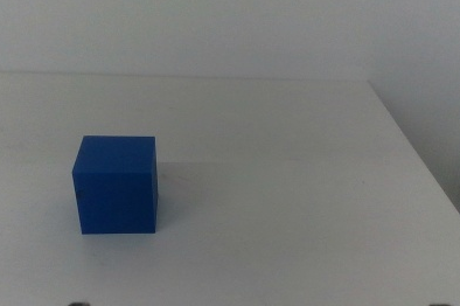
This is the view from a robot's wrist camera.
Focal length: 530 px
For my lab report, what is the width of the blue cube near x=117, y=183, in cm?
5.5 centimetres

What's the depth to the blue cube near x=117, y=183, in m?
0.356 metres

